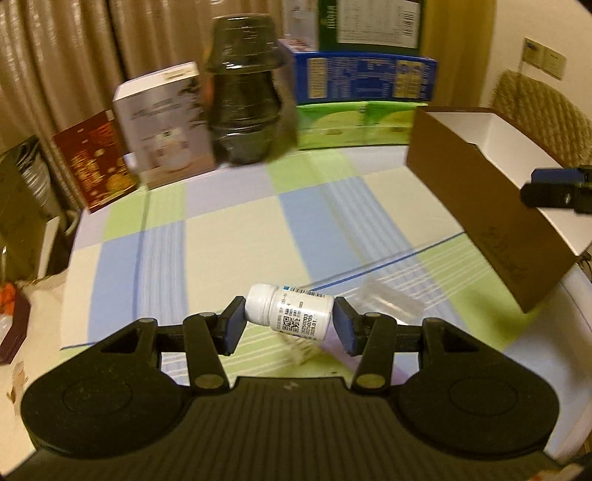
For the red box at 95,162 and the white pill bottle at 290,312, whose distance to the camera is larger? the red box
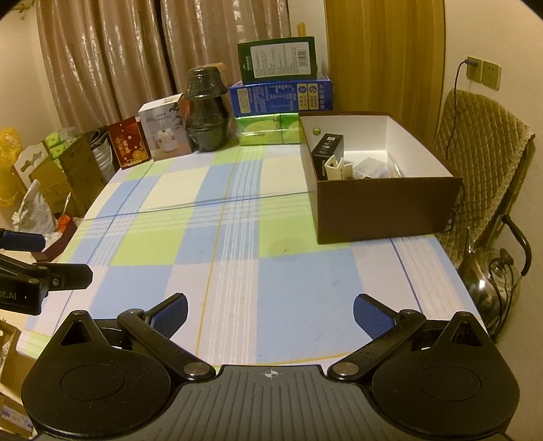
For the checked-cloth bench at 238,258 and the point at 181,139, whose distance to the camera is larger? the point at 181,139
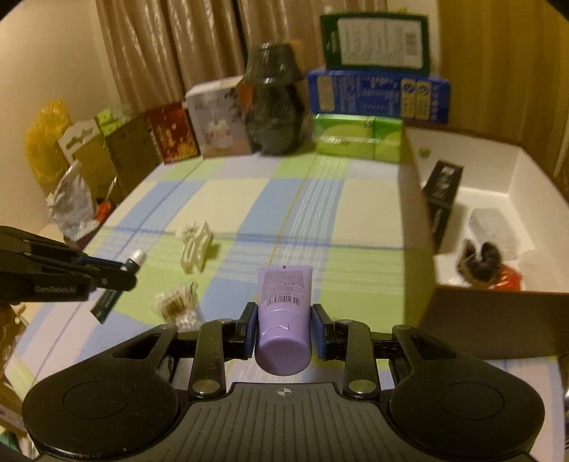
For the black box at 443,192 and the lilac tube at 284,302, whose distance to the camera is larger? the black box
